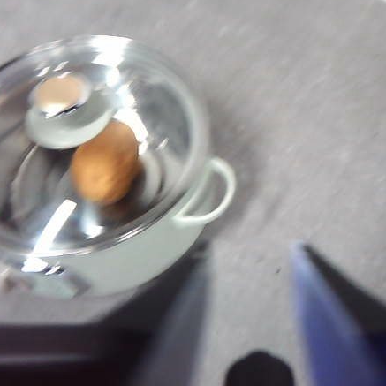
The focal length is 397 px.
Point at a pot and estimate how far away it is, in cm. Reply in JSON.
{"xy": [131, 257], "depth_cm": 36.3}
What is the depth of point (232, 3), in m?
0.685
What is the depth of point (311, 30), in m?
0.660
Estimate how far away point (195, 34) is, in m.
0.644
